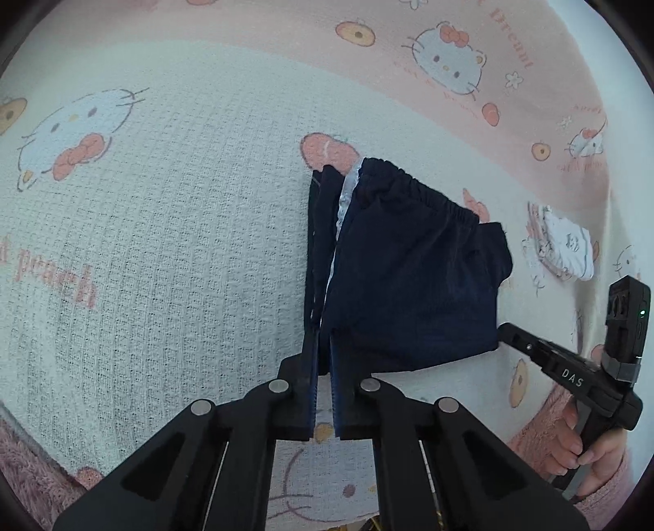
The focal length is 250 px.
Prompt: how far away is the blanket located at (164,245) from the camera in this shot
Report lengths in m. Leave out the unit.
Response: 0.122

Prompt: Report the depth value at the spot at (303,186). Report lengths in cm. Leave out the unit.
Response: 16.7

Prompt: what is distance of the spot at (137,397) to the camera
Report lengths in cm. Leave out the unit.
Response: 9.4

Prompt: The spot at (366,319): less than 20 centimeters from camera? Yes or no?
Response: yes

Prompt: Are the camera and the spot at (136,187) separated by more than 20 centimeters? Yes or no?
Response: no

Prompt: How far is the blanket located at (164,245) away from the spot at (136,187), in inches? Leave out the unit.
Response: 1.9

